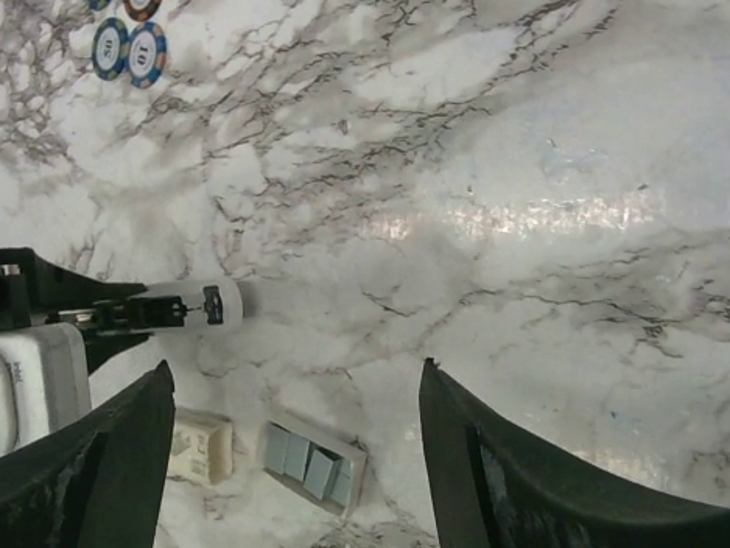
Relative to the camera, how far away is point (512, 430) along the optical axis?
4.08 inches

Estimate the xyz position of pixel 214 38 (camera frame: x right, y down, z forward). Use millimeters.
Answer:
(-84, -131, 341)

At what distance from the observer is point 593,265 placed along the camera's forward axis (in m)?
0.23

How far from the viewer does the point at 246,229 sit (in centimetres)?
32.7

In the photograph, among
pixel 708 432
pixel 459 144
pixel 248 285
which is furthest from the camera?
pixel 248 285

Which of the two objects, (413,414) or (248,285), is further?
(248,285)

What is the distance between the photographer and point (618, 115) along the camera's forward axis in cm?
22.1

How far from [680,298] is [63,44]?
0.43 metres

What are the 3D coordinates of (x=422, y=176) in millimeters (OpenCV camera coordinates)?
(24, -41, 265)

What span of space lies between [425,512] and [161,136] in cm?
26.3

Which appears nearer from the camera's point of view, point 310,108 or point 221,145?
point 310,108

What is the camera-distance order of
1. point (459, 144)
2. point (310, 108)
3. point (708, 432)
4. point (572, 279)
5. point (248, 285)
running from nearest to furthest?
point (708, 432)
point (572, 279)
point (459, 144)
point (310, 108)
point (248, 285)

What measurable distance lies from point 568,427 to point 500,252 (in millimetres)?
71

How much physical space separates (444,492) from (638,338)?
12.5 centimetres

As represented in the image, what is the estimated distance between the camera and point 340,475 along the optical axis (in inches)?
11.11

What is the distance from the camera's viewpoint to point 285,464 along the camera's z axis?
0.29 m

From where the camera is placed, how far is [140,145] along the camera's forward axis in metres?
0.38

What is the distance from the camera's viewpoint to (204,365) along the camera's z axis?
347mm

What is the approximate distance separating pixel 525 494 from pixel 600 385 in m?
0.16

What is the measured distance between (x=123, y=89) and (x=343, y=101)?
0.596 feet

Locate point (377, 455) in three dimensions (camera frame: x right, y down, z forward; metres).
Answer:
(0.006, 0.083, 0.278)

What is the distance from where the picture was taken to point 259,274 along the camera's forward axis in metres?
0.32

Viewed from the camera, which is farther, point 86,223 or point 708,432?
point 86,223
